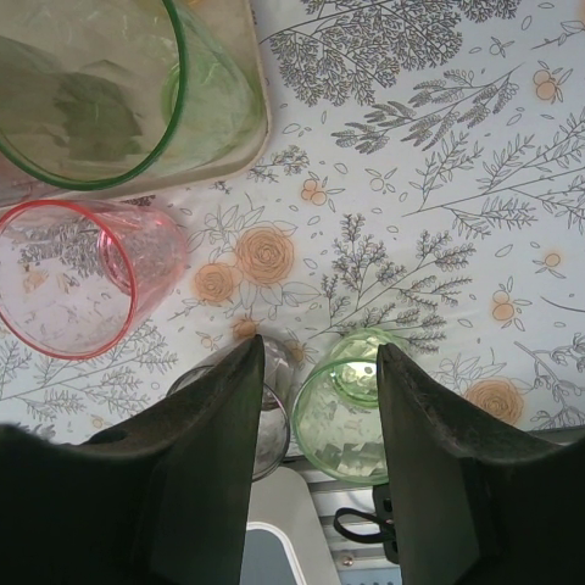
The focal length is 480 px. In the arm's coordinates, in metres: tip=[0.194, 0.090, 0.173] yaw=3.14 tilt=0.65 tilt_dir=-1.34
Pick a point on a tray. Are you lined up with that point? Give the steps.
Tray: pixel (229, 21)
Spot straight below the gripper: (367, 260)
Error right in the picture ≈ -0.082 m
Error up in the picture ≈ 0.141 m
Picture right, in the arm's axes = (cos(yaw), sin(yaw)) = (cos(3.14), sin(3.14)) = (-1.000, 0.002)
Picture up, in the arm's axes = (-sin(yaw), cos(yaw)) = (-0.002, -1.000)
Move = error right * picture right + error up * picture up = -0.082 * (-1.000, 0.002) + 0.141 * (-0.002, -1.000) = (0.082, -0.141) m
New position = tip + move = (0.194, 0.090) + (0.082, -0.141) = (0.276, -0.051) m
Length of the move = sqrt(0.082^2 + (-0.141)^2) = 0.163 m
Lined up (within 0.02 m)? 0.163 >= 0.02, so no
